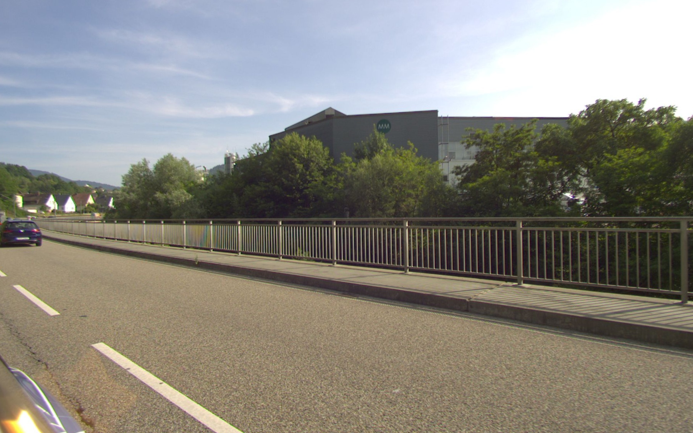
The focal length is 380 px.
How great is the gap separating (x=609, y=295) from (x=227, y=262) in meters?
26.0

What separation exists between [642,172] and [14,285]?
34.8 meters

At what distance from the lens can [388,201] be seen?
119 ft

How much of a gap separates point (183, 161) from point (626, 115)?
231ft

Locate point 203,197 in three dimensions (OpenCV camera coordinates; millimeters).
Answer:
(-19952, -2566, 53628)

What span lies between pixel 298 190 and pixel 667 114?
3562cm

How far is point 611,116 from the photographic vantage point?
30458 mm

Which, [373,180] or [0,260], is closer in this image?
[0,260]

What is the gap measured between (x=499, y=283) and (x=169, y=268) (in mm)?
26592

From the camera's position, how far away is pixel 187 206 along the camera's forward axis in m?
53.8

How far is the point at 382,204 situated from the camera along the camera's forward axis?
35.8 m

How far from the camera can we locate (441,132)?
56.1 m

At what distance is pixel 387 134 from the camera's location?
53469mm

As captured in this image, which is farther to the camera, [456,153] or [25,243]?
[456,153]

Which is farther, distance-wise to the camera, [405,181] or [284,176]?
[284,176]

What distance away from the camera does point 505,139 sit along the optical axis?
31.7 meters

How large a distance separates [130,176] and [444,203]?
6992cm

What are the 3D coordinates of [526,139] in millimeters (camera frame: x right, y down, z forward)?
(15265, -6329, 32241)

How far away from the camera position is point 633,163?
78.7 feet

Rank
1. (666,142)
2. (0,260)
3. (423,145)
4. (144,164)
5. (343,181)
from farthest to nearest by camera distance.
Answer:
(144,164) → (423,145) → (343,181) → (666,142) → (0,260)

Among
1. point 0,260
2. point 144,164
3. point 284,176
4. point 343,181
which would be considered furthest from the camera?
point 144,164

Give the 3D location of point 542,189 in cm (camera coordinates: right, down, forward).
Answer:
(1754, -238, 3405)

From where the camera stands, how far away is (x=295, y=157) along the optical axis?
168 ft
